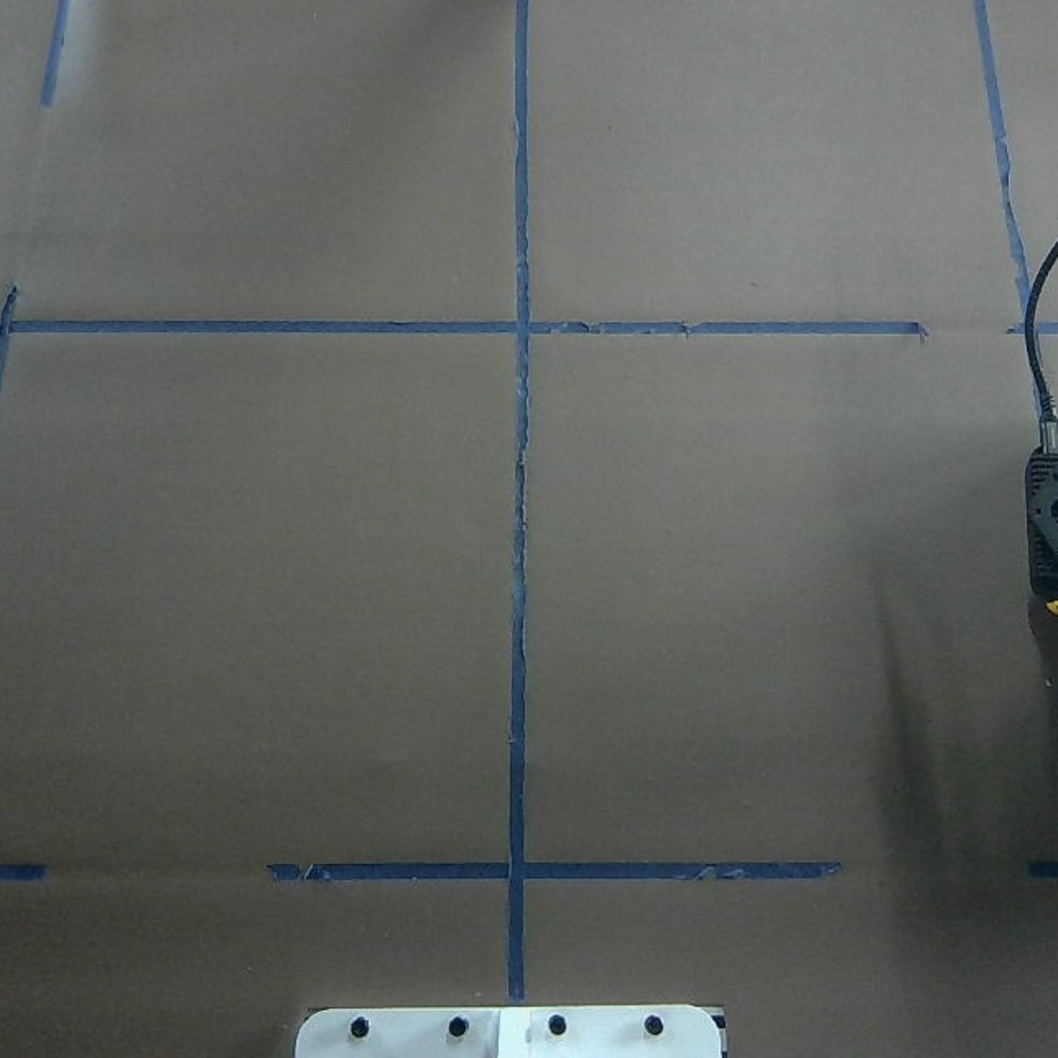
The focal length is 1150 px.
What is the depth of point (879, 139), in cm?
96.9
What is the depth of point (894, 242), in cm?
92.9
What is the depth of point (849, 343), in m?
0.896
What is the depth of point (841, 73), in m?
0.984
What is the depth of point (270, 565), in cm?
82.9
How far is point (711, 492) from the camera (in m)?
0.856
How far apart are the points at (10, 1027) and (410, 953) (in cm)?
25.1
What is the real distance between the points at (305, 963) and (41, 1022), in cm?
16.5
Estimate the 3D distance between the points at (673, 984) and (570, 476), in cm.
35.1
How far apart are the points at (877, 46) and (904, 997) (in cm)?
74.8
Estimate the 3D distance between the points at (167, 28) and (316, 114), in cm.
15.6
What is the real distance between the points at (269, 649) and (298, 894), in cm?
16.4
